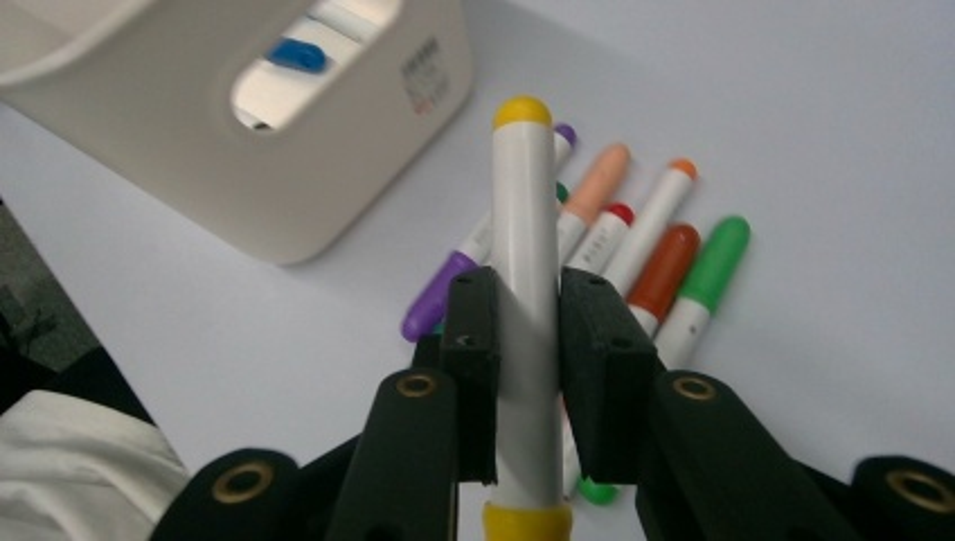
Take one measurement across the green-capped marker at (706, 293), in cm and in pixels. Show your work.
Real span ≈ 1.6 cm
Edges: (683, 282), (720, 300)
Span in pixels = √((720 − 683)² + (300 − 282)²) = 41 px
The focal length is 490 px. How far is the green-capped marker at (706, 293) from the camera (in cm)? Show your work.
Depth = focal length × real span ÷ span in pixels = 490 × 1.6 ÷ 41 = 19.1 cm
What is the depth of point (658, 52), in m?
0.275
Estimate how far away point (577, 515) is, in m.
0.191
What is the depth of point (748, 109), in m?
0.250
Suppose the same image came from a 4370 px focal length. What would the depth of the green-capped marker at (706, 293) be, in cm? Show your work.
Depth = focal length × real span ÷ span in pixels = 4370 × 1.6 ÷ 41 = 170.5 cm
